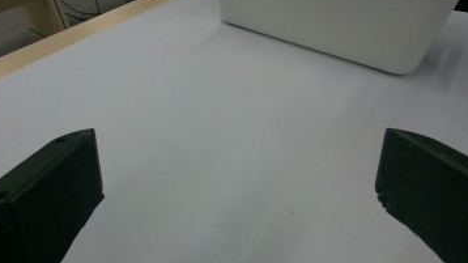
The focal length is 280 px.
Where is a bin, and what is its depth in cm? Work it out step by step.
Position in the image: (343, 20)
Edge pixels: (222, 17), (447, 17)
Apparent span = 447 - 222 = 225 px
True span: about 26.0 cm
Distance = focal length * true span / apparent span = 280 * 26.0 / 225 = 32.4 cm
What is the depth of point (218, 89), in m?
0.31
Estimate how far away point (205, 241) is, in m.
0.19
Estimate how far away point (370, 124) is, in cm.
26.9
